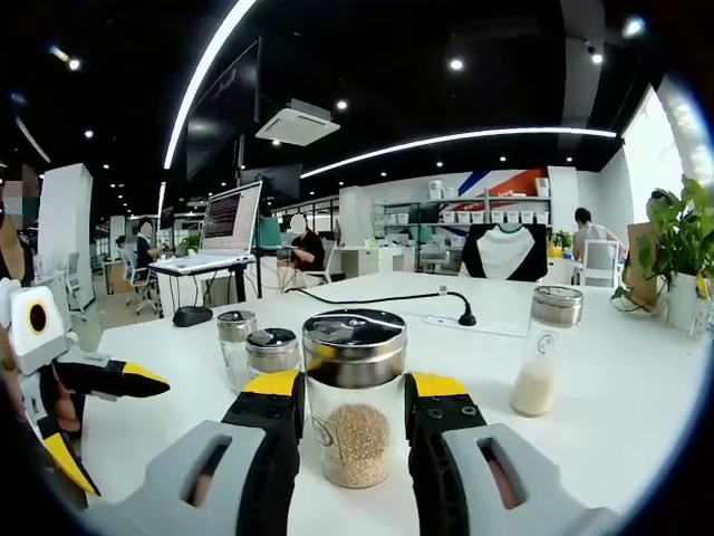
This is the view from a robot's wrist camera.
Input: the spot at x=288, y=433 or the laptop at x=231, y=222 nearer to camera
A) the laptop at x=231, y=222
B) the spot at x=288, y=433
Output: B) the spot at x=288, y=433
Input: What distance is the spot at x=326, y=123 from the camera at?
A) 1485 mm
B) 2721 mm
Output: B) 2721 mm
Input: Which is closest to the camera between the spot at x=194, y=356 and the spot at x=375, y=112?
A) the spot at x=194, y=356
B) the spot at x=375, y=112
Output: A) the spot at x=194, y=356
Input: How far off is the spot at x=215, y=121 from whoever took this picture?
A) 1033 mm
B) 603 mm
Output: B) 603 mm
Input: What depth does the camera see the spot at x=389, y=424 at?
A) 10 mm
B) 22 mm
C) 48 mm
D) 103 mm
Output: D) 103 mm
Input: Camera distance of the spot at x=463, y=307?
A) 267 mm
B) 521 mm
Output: B) 521 mm
